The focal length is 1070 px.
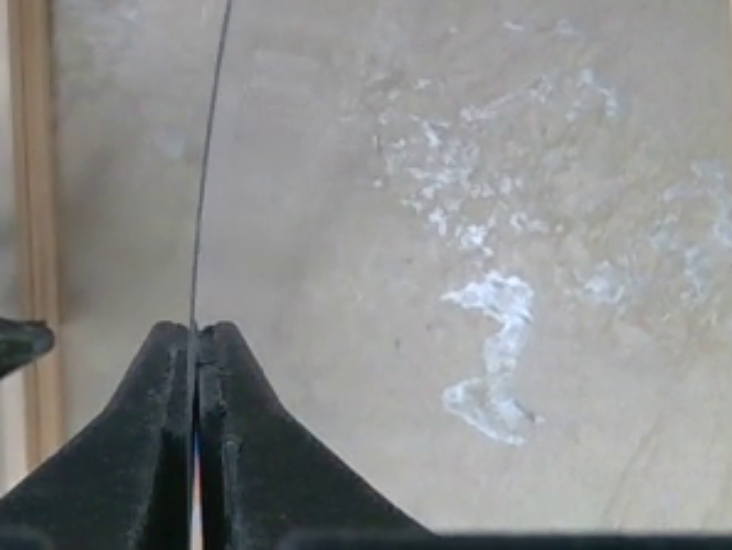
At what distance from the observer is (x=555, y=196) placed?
37.6 cm

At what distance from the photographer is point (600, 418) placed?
0.374 m

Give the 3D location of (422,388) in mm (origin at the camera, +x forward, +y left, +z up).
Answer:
(404, -19, -41)

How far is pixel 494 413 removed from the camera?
15.43 inches

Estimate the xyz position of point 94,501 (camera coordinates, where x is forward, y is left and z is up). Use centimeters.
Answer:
(8.2, 2.1, -1.8)

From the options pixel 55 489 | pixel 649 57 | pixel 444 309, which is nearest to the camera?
pixel 55 489

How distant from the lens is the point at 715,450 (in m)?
0.357

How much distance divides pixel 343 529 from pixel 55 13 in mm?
448

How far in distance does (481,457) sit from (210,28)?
203 mm

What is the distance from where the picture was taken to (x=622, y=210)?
36.5 cm

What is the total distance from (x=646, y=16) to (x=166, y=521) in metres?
0.315

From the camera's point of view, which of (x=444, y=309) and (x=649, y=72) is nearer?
(x=649, y=72)

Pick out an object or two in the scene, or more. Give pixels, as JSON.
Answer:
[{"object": "thin clear pane", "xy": [230, 67]}]

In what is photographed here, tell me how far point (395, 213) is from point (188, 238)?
9.8 centimetres

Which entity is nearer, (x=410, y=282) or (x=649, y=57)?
(x=649, y=57)

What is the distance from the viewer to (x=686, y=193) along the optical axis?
0.356m

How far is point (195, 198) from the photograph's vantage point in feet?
1.470

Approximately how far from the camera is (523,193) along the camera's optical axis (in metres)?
0.381
